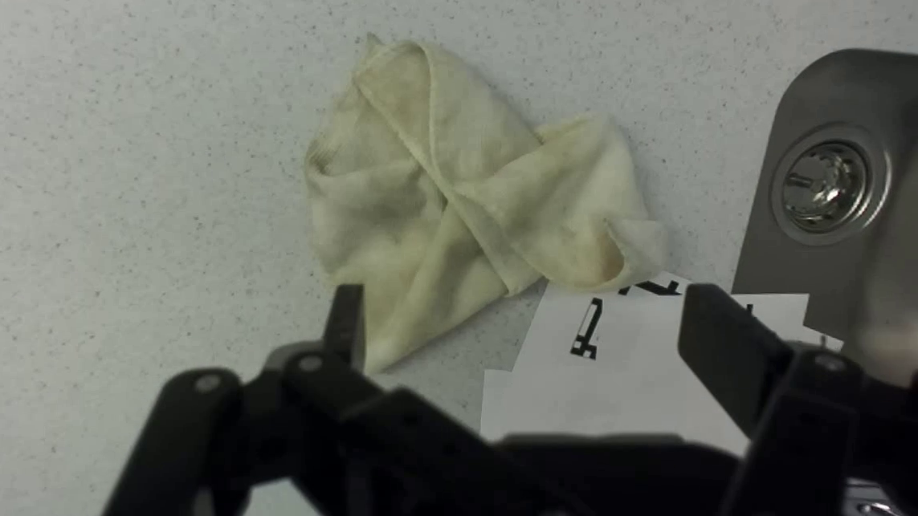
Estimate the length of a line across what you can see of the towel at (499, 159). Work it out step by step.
True size: about 17.4 cm
Opposite edges: (311, 225), (612, 121)
Size in pixels = sqrt((612 - 311)^2 + (225 - 121)^2) = 318 px
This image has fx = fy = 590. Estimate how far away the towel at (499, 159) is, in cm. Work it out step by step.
Depth = focal length * true size / size in pixels = 590 * 17.4 / 318 = 32.3 cm
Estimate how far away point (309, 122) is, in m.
0.329
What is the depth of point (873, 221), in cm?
38.1
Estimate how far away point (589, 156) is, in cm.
30.7
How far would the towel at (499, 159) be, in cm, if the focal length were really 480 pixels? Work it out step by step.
Depth = focal length * true size / size in pixels = 480 * 17.4 / 318 = 26.3 cm
